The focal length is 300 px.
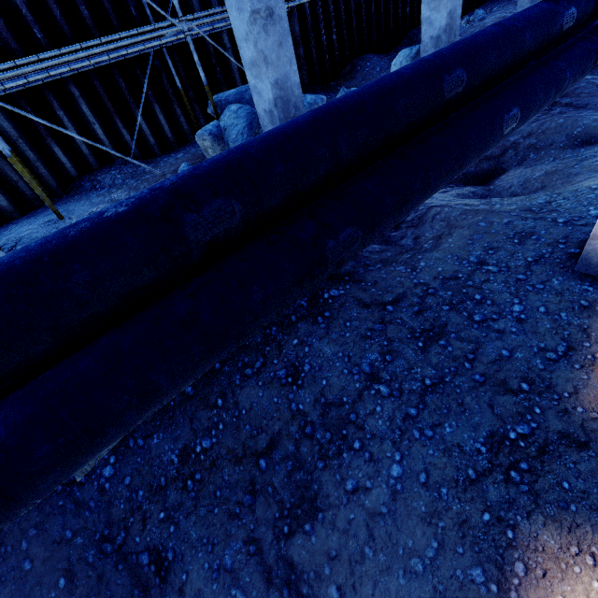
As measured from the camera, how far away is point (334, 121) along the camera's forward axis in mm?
2680

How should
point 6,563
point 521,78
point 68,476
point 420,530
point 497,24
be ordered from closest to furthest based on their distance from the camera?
point 68,476
point 420,530
point 6,563
point 497,24
point 521,78

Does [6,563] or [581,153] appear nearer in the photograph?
[6,563]

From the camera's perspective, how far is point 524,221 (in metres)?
3.75

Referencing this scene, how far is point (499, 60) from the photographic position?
3795mm

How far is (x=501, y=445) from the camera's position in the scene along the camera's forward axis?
2.25 m

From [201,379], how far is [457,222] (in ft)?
12.5

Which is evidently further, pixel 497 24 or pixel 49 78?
pixel 49 78

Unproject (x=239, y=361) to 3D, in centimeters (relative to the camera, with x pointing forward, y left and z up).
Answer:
(310, 62, -64)

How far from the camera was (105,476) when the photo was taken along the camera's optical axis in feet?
9.59

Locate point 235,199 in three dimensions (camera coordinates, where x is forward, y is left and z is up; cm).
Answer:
(228, 48, 76)

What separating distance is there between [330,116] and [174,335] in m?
2.30

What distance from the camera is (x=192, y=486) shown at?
9.37ft

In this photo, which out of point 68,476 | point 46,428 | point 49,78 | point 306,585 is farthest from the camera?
point 49,78

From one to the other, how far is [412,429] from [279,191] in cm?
224

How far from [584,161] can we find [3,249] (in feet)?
37.0

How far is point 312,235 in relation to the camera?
2607 millimetres

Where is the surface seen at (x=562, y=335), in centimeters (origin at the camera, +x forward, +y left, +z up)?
(263, -231, -32)

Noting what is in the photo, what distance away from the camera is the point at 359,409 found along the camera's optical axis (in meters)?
2.66

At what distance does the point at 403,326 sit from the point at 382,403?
2.66ft

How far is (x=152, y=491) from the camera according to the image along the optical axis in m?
2.89

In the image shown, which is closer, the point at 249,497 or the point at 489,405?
the point at 489,405

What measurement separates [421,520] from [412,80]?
157 inches
